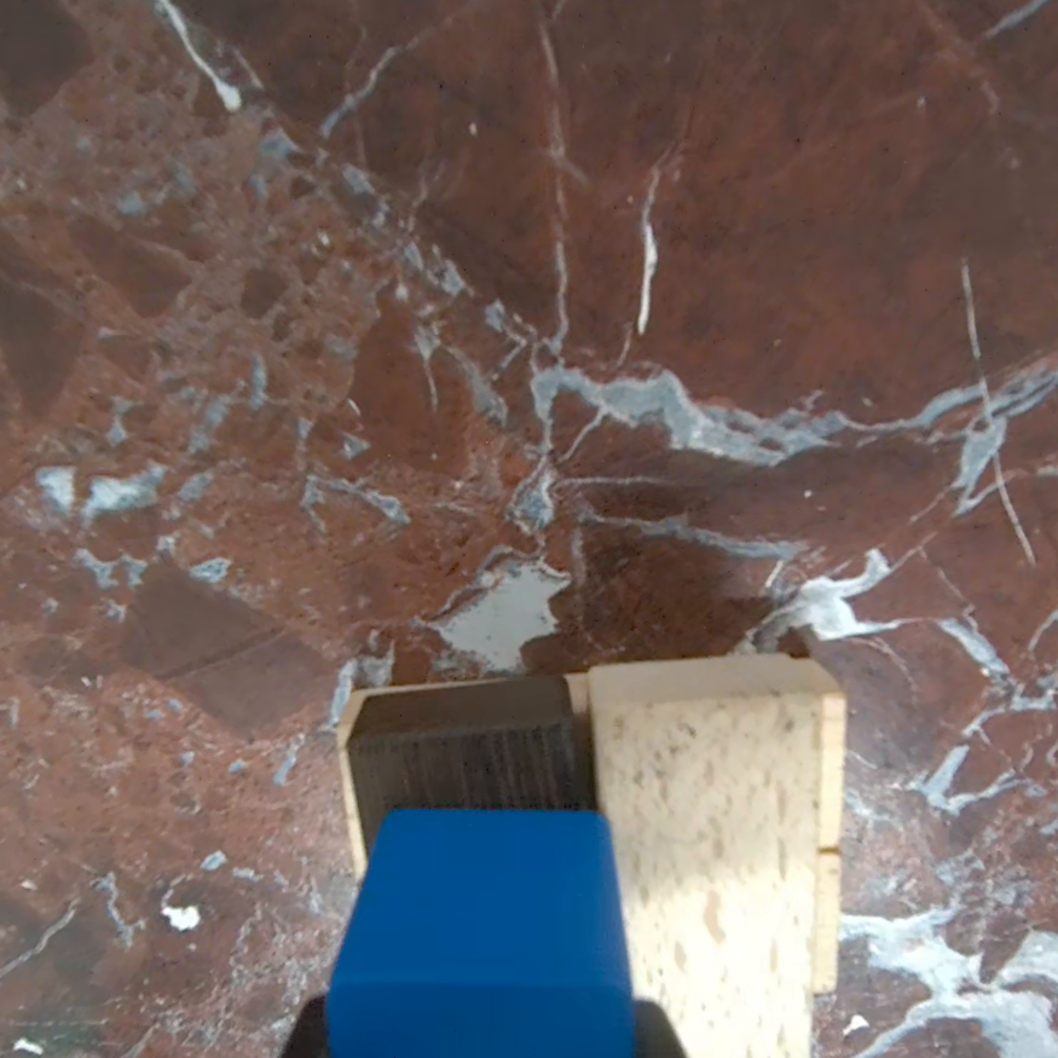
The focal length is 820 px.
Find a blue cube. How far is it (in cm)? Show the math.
Pixel: (479, 982)
Edge pixels: (328, 1024), (632, 1024)
Apparent size = 632 − 328 = 304 px
Actual size ≈ 3.0 cm
Distance from the camera = focal length × actual size / apparent size = 820 × 3.0 / 304 = 8.1 cm
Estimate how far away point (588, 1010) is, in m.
0.08
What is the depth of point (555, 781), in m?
0.11
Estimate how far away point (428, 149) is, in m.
0.11
